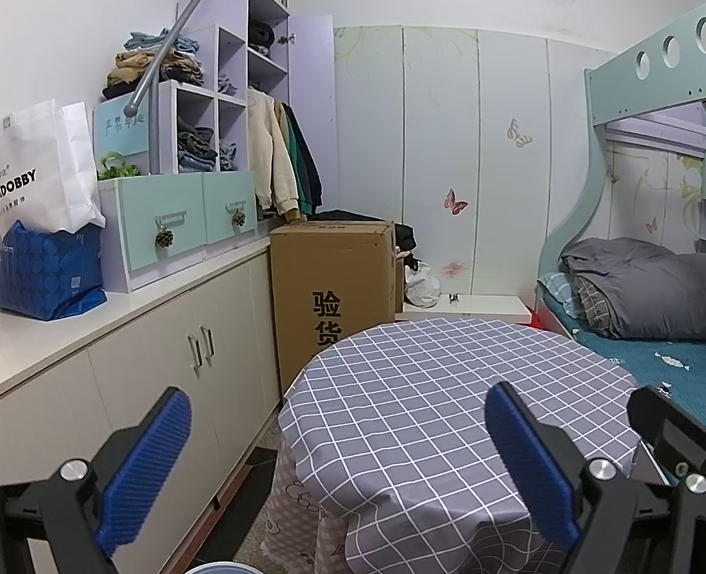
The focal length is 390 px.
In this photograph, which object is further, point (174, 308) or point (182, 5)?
point (182, 5)

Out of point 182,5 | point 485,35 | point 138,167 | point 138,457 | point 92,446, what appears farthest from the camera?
point 485,35

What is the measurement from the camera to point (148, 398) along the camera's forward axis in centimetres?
78.9

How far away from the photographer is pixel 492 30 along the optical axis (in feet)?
5.330

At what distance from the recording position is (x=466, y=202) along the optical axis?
1913 millimetres

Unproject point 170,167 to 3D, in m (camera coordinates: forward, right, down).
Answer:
(1.002, -0.537, -0.353)

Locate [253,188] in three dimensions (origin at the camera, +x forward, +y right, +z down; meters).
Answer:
(1.471, -0.397, -0.397)

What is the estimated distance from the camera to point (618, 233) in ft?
5.785

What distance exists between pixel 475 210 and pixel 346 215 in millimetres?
682

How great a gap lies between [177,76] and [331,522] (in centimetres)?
121.7

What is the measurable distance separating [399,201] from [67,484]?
6.570ft

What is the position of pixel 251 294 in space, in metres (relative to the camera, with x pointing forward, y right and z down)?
(1.333, -0.359, 0.027)

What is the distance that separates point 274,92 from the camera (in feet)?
6.022

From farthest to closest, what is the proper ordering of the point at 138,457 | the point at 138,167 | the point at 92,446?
the point at 138,167 → the point at 92,446 → the point at 138,457

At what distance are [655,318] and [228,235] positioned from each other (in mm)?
1702

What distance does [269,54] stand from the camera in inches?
67.06

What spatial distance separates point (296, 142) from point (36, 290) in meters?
1.265

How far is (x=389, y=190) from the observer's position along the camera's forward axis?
1.968 m

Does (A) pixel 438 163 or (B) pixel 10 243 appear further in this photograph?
(A) pixel 438 163

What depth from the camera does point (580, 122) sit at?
5.443 feet

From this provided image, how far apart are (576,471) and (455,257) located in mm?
2008

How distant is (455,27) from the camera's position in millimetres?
1658

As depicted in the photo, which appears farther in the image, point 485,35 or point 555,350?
point 485,35
